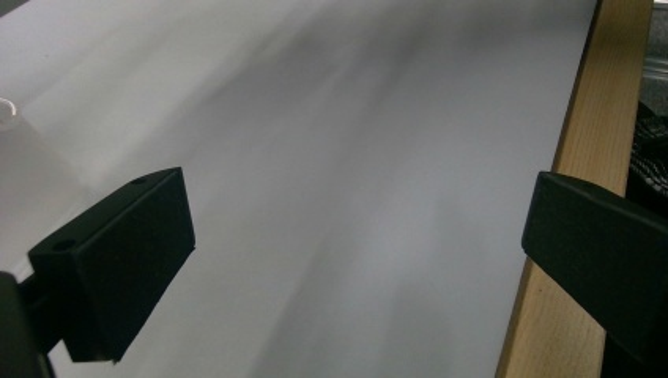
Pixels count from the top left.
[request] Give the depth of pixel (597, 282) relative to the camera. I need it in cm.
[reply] 7.2 centimeters
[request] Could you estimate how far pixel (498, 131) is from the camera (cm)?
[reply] 16.9 centimeters
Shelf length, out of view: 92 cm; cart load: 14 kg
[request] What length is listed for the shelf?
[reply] The shelf's length is listed as 92 cm.
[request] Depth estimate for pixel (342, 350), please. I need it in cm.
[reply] 12.2 centimeters
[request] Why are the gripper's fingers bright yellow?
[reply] They aren't yellow; the gripper's fingers are very dark, close to black.
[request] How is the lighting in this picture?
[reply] It is rather dim, with soft shadows and faint reflections across the pale surface.
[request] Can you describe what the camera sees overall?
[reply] A smooth grey-white surface fills most of the view, with a strip of light wood running along its right side. Two dark gripper fingers reach in from the left and right edges, and nothing is held between them. Some dark patterned material shows at the far right, and a small pale curved item is at the left edge.
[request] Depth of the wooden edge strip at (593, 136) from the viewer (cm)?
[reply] 16.1 centimeters
